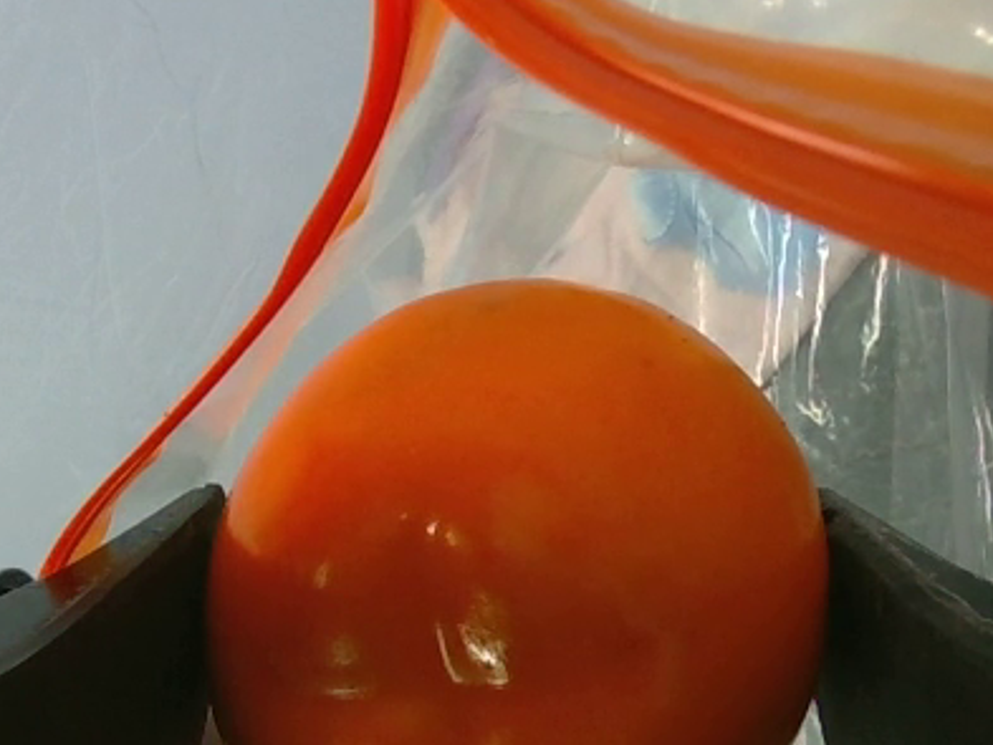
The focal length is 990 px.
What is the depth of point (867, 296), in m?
0.270
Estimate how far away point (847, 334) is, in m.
0.277
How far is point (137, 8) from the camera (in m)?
0.701
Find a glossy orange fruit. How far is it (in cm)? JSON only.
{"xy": [516, 564], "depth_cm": 10.1}
